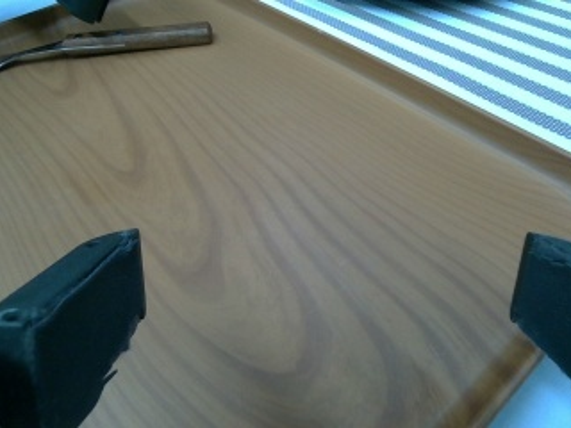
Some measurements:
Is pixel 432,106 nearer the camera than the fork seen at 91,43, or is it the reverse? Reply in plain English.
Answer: Pixel 432,106, it seems.
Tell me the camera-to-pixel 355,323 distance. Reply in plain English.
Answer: Around 13.5 centimetres.
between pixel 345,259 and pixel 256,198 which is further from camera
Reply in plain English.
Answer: Pixel 256,198 is farther.
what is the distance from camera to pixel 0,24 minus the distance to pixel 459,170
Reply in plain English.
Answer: Around 11.2 centimetres deeper.
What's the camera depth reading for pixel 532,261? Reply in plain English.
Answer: 8.2 centimetres or so.
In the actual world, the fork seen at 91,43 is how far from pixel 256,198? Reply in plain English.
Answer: My estimate is 18.6 centimetres.
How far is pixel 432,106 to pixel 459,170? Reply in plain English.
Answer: I'd say 4.4 centimetres.
